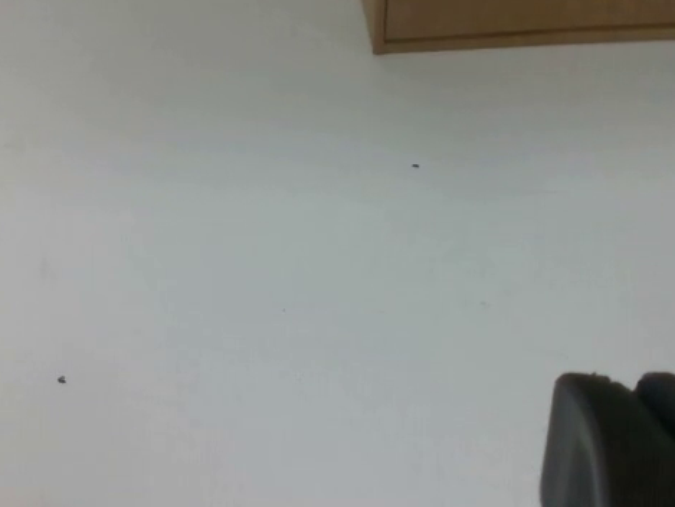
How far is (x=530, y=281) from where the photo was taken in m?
0.301

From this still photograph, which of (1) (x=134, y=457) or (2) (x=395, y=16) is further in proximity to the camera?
(2) (x=395, y=16)

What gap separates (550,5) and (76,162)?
21.9cm

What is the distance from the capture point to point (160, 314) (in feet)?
0.962

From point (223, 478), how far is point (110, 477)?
1.29 inches

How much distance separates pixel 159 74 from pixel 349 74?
0.087 meters

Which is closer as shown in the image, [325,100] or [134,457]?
[134,457]

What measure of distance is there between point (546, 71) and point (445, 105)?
0.172 ft

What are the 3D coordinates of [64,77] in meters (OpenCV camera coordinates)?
(-0.126, -0.081, 0.400)

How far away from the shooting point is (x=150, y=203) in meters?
0.334

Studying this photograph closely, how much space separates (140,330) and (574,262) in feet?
0.492

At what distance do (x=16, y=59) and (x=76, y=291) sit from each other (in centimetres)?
16.4

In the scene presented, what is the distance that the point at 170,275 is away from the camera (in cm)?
30.6

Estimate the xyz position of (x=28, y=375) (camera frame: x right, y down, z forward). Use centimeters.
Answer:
(-9.9, 3.9, 27.6)

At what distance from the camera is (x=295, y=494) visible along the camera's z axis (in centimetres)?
24.4

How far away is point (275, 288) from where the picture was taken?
301 mm

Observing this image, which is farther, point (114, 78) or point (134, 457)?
point (114, 78)

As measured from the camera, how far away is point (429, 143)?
1.174 feet

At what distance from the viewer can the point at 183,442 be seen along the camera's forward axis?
0.843 feet

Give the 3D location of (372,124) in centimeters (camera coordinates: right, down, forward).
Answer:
(1.4, -5.4, 36.8)

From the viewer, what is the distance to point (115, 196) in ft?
1.107
